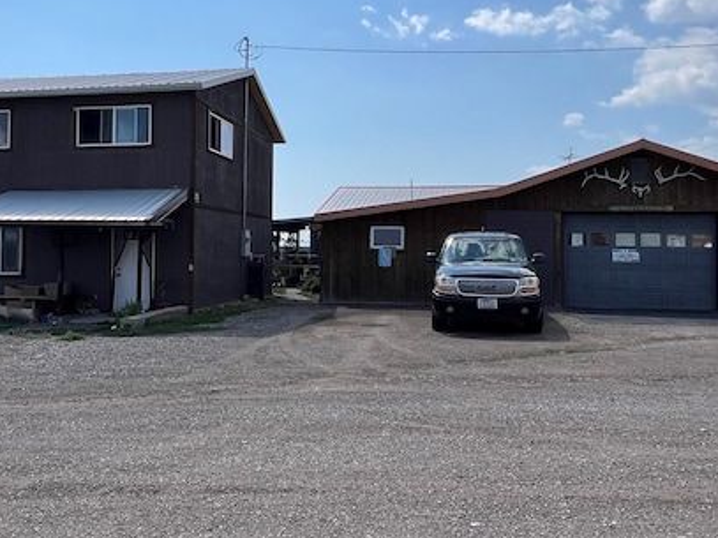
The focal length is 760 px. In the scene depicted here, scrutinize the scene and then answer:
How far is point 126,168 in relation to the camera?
56.1 feet

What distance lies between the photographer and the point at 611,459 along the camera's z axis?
5.64 meters

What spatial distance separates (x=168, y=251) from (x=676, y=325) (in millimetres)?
10633

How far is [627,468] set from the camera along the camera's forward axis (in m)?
5.43

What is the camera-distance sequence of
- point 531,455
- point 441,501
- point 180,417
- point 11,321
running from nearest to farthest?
point 441,501 → point 531,455 → point 180,417 → point 11,321

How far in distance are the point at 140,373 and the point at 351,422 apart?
3.67 metres

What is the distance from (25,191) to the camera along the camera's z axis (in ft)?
57.1

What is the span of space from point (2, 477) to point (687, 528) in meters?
4.24

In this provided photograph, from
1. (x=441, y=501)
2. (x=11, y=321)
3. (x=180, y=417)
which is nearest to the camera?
(x=441, y=501)

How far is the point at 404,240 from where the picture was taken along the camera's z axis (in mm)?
20459

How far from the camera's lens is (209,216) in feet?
58.9

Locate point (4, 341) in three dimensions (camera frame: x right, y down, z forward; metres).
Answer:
(-5.84, 1.19, 12.43)

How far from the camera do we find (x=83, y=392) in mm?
8159

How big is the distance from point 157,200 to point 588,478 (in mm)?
12607

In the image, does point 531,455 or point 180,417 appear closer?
point 531,455

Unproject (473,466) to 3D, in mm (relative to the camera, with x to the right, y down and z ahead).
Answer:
(781, 1349, 5423)

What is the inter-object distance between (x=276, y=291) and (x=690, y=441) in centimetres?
2068

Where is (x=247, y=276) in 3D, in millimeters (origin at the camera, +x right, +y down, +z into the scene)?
(-3107, 183, 21220)

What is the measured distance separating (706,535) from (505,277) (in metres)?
8.89

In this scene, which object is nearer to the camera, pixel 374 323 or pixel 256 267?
pixel 374 323

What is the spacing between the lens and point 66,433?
6.37 m

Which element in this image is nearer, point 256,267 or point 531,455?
point 531,455

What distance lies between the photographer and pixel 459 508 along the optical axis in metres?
4.60
